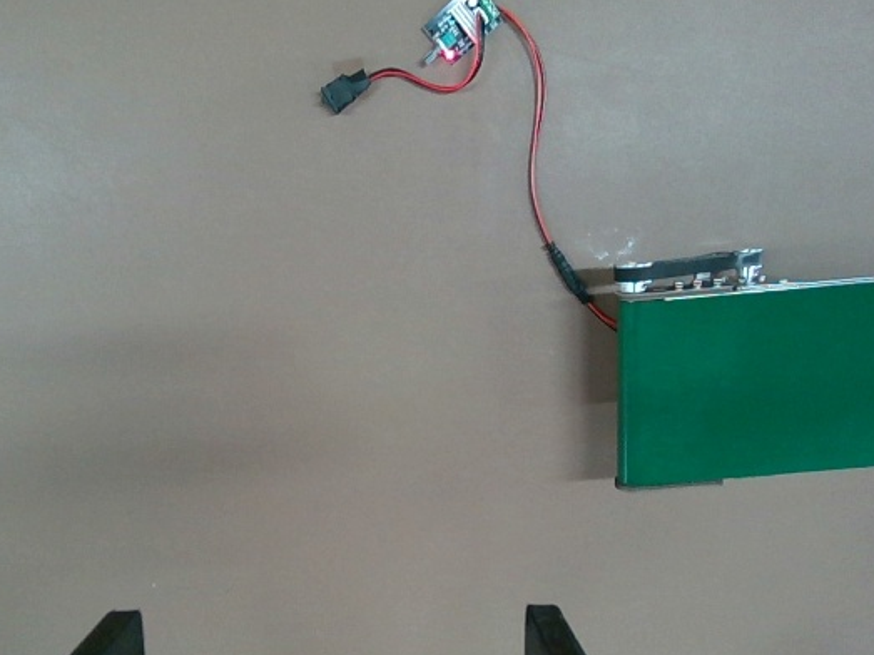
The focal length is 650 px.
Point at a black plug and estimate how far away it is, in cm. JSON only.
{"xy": [343, 91], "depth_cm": 49.1}
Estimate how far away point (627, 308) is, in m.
0.480
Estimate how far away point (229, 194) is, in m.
0.521
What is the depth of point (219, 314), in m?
0.546
